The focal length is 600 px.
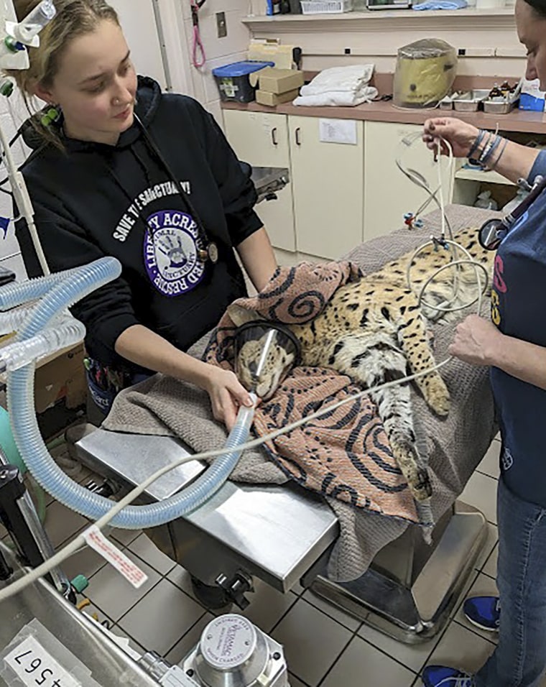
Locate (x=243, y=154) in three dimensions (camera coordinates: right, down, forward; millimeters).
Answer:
(-175, -1142, 3635)

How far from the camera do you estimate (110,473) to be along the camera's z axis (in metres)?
1.14

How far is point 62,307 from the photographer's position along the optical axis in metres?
0.75

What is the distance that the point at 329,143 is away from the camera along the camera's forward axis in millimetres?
3240

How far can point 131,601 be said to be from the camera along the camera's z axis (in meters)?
1.91

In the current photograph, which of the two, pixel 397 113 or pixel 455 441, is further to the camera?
pixel 397 113

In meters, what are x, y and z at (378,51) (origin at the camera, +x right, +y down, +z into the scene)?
(0.58, -1.61, 3.31)

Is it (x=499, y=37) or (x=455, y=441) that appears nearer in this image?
(x=455, y=441)

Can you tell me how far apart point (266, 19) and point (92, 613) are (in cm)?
326

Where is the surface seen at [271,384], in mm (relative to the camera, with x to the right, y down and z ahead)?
(-4, 84, 1253)

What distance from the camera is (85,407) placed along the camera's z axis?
2.63 m

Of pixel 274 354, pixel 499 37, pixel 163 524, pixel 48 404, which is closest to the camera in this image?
pixel 163 524

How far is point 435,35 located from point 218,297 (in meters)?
2.39

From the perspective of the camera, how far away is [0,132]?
0.94 metres

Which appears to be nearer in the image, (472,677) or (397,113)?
(472,677)

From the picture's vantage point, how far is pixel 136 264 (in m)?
1.34

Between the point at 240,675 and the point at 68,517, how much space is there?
5.36 ft

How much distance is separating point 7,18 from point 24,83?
31cm

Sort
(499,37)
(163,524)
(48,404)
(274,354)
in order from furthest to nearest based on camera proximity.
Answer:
1. (499,37)
2. (48,404)
3. (274,354)
4. (163,524)

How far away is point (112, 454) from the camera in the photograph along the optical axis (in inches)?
45.8

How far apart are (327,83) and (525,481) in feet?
8.91

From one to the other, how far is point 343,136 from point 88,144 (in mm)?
2116

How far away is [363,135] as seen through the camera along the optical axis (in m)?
3.10
